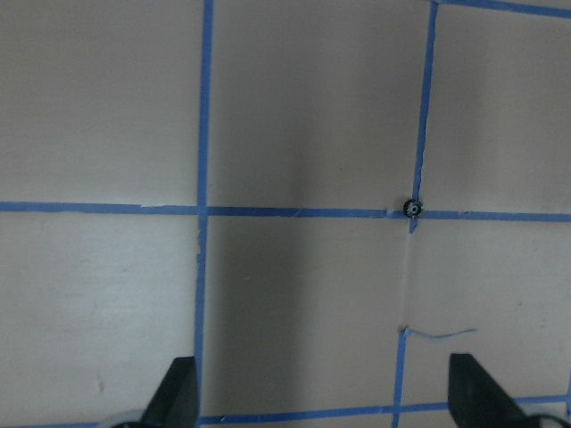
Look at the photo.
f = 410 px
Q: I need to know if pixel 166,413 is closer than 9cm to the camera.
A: No.
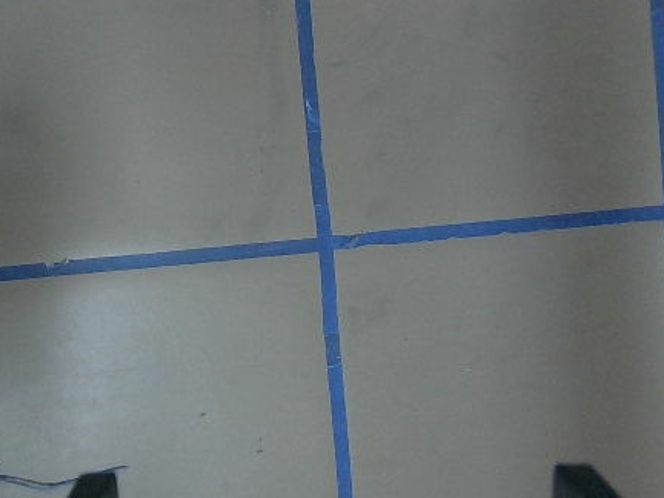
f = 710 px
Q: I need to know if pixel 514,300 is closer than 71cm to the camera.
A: Yes.
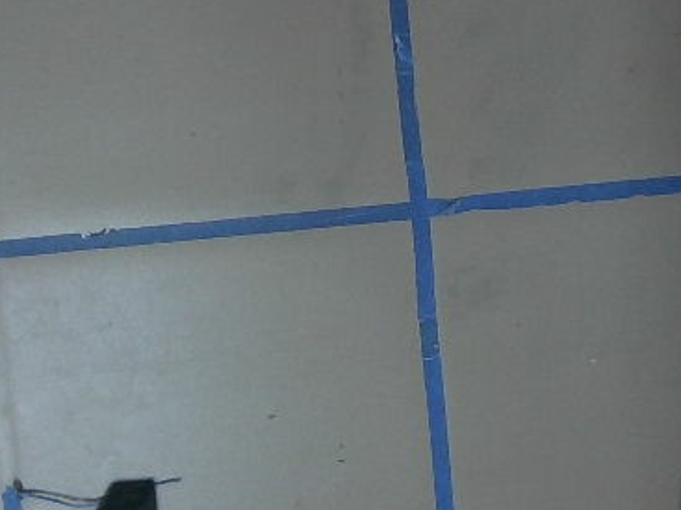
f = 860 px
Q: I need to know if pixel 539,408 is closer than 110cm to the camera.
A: Yes.
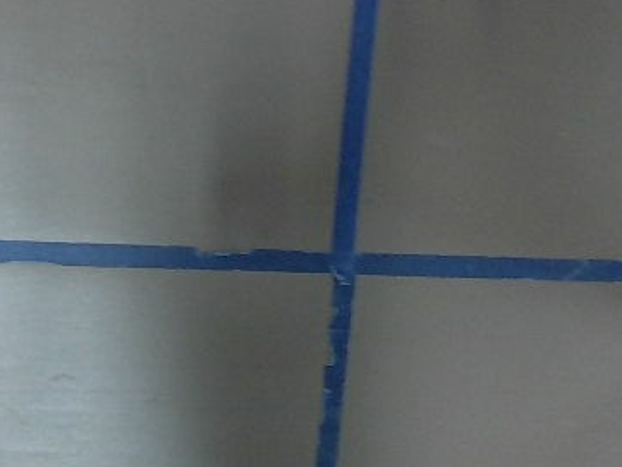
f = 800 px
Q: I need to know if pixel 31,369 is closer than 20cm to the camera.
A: No.
